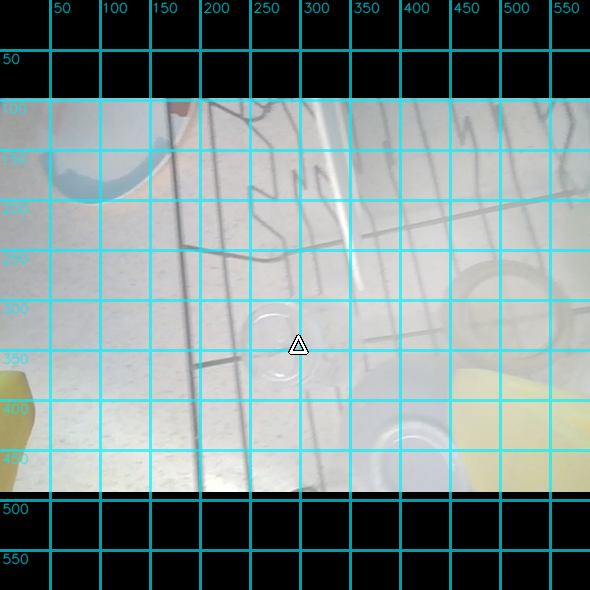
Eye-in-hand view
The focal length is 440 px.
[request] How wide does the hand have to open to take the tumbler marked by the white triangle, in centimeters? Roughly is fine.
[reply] approx. 5 cm
